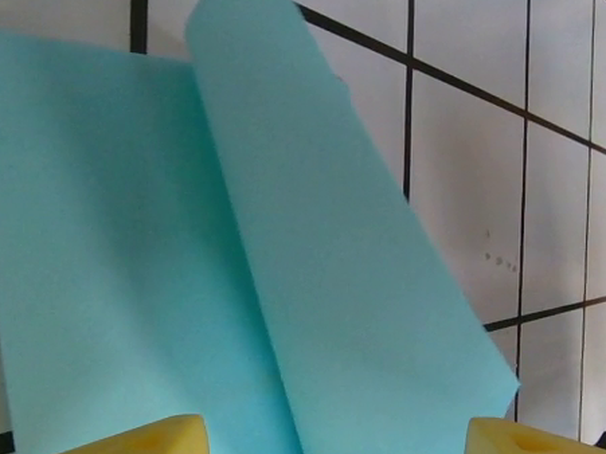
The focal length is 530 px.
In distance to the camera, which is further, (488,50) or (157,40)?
(488,50)

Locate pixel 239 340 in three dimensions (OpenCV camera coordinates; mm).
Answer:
(-16, 29, 133)

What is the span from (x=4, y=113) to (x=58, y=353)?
45 millimetres

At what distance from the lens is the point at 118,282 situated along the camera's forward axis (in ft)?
0.365

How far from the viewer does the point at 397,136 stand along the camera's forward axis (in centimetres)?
18.0

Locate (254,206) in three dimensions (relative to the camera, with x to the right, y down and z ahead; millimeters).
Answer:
(-10, -4, 115)

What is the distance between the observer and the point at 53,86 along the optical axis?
0.335 feet

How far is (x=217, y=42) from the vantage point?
10.8 centimetres

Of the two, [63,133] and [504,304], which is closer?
[63,133]

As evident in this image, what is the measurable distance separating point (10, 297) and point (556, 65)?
0.284 meters

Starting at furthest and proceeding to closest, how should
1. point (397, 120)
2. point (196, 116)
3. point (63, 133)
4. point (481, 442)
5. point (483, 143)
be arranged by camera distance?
point (483, 143) > point (397, 120) > point (196, 116) > point (63, 133) > point (481, 442)

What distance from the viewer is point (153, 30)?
117 mm

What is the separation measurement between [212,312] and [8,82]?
0.063 metres

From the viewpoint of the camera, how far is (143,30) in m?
0.115

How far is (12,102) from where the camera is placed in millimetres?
97

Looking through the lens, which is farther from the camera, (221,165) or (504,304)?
(504,304)

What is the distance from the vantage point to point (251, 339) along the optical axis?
5.34 inches

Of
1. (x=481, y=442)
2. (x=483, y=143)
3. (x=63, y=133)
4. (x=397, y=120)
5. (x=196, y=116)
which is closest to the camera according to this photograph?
(x=481, y=442)

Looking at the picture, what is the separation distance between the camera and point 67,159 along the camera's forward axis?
104 mm

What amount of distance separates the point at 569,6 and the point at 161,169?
0.275 meters

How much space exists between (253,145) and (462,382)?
6.5 centimetres

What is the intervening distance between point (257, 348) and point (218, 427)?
0.021 m

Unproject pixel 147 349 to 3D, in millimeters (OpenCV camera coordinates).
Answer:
(-34, 27, 116)
